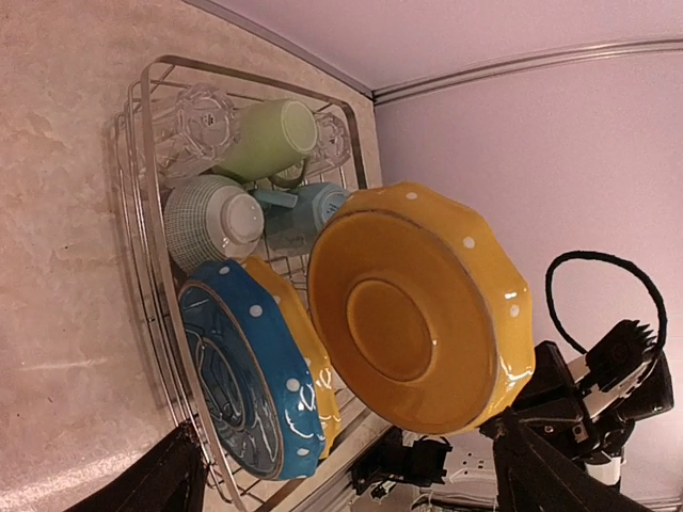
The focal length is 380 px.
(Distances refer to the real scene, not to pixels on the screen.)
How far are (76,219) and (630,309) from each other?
883mm

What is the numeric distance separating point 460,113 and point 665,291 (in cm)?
58.4

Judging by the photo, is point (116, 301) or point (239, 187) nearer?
point (116, 301)

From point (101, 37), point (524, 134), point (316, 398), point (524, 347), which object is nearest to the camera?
point (524, 347)

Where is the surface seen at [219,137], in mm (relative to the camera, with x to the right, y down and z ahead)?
(-100, -97, 286)

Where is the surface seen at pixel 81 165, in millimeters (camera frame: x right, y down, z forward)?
(-236, -82, 278)

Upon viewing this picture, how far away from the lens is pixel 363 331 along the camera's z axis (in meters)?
0.270

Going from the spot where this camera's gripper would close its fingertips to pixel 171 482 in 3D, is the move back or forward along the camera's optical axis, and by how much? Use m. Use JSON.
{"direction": "back", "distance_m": 0.020}

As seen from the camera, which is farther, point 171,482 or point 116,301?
point 116,301

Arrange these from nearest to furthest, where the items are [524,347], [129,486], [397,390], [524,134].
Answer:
[129,486], [524,347], [397,390], [524,134]

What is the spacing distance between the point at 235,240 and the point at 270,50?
35.1 cm

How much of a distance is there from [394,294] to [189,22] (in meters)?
0.414

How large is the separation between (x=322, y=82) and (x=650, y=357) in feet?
2.073

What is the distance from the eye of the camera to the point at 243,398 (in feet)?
0.807

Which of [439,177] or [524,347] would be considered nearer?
[524,347]

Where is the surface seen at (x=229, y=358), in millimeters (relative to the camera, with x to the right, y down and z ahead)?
(-78, 71, 249)

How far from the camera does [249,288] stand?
0.794 feet

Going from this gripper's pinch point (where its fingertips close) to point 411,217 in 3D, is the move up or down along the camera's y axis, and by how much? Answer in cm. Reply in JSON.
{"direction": "up", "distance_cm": 7.3}

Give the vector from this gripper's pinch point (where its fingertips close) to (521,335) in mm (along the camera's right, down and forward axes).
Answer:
(100, -6, 100)

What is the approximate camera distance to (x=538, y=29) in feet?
1.798

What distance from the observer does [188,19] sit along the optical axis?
0.380 metres

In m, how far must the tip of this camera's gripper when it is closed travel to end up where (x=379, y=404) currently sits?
0.187

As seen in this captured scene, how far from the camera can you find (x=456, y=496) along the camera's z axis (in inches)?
30.67

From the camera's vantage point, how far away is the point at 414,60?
2.290 ft

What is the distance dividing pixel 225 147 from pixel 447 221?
0.189m

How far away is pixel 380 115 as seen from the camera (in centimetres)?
87.5

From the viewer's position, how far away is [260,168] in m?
0.358
